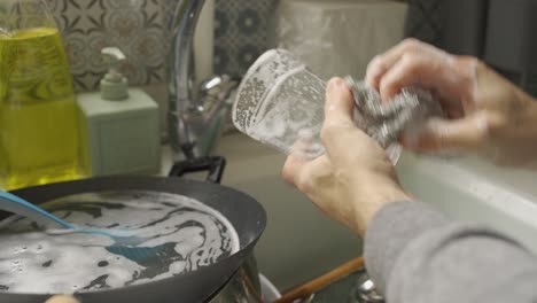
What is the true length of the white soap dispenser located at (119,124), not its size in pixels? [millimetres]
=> 149 millimetres
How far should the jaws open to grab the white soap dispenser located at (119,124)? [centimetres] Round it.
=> 9 centimetres
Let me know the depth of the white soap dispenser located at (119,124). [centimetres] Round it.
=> 110 centimetres
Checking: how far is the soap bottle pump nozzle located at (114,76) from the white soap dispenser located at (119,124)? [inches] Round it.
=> 2 inches
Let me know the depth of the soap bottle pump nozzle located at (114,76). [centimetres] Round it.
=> 111 centimetres
